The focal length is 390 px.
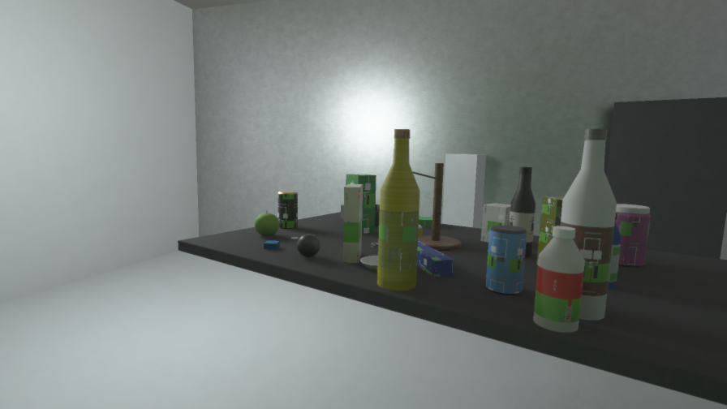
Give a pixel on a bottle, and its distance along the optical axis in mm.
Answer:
[592, 223], 597 mm

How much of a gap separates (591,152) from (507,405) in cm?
142.8

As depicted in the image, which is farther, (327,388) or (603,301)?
(327,388)

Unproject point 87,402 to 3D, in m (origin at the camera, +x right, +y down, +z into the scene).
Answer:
(-1.143, 0.821, 1.599)

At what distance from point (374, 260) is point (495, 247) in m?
0.292

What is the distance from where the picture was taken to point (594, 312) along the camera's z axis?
61.4cm

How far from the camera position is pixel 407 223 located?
2.339 ft

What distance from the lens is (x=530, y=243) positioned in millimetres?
994

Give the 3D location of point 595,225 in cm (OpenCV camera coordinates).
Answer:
(35.7, 3.2, 59.6)

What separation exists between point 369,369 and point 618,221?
4.493 ft

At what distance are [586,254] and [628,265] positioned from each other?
1.423 ft

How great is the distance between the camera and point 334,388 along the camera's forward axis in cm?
174.1

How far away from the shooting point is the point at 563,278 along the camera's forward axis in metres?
0.560

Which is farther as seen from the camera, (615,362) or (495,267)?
(495,267)

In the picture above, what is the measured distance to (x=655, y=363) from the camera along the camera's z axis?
0.490 m

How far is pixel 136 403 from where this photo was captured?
160.2cm

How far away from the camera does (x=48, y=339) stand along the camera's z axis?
2.116m

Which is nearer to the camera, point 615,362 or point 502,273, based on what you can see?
point 615,362

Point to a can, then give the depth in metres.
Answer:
[287,209], 1.276 metres
